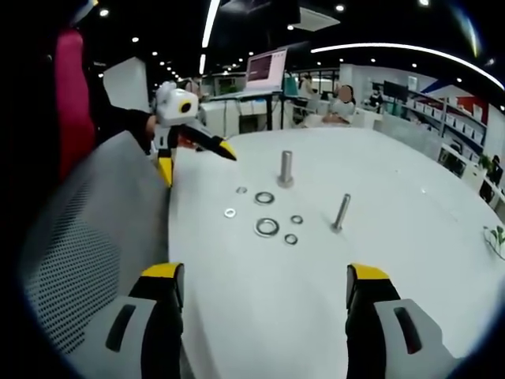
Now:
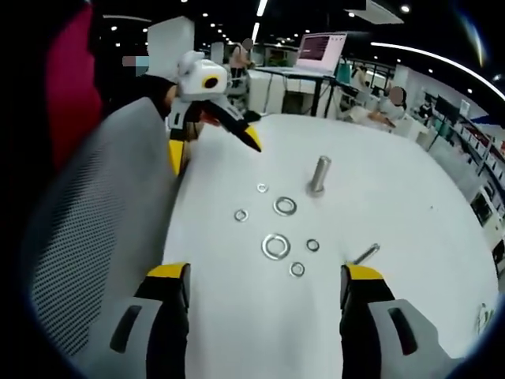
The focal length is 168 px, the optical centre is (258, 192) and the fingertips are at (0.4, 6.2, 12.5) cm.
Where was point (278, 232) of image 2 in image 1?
[264, 217]
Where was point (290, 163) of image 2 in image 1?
[260, 167]
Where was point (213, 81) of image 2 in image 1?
[187, 106]
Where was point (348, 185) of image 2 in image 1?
[313, 172]
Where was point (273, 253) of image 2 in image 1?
[265, 232]
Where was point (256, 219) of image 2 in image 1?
[242, 213]
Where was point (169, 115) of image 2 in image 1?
[154, 139]
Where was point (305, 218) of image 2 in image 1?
[284, 202]
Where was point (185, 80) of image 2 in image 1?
[164, 108]
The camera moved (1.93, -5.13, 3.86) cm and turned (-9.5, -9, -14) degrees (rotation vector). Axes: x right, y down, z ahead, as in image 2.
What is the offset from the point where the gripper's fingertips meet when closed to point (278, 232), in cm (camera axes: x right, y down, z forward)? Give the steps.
Match in image 1: (264, 217)
Lens distortion: small
With the camera's turn undone = (264, 217) rotated by (9.5, 9, 14) degrees = (287, 193)
Disparity in y = 193 − 232 = -39 px
Pixels from centre = 193 − 192 = 1 px
Depth = (focal length × move down − pixels from centre × move ahead) / disparity = (168 × (-5.13) − 1 × 3.86) / (-39) = (-861.84 − 3.86) / (-39) = -865.7 / (-39) = 22.2 cm
Right of the camera = (x − centre x) × depth / focal length = (278 − 258) × 22.2 / 168 = 2.6 cm
Down from the camera = (y − centre y) × depth / focal length = (232 − 192) × 22.2 / 168 = 5.3 cm
From the fingertips = (right, down, depth) − fingertips = (2.6, 5.3, 22.2) − (0.4, 6.2, 12.5) = (2.2, -0.9, 9.7) cm
Between the fingers? no
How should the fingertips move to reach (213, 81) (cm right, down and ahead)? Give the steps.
Match in image 1: (187, 106)
Lens distortion: significant, but it mostly cancels in the depth
With the camera's turn undone = (187, 106) rotated by (9.5, 9, 14) degrees = (237, 59)
Disparity in x = 237 − 213 = 24 px
Pixels from centre = 237 − 258 = -21 px
Depth = (focal length × move right − pixels from centre × move ahead) / disparity = (168 × 1.93 − (-21) × 3.86) / 24 = (324.24 − (-81.06)) / 24 = 405.3 / 24 = 16.9 cm
Right of the camera ≈ -5.5 cm
Down from the camera ≈ -13.8 cm
From the fingertips = (right, down, depth) − fingertips = (-5.5, -13.8, 16.9) − (0.4, 6.2, 12.5) = (-5.9, -20.0, 4.4) cm
Between the fingers? no
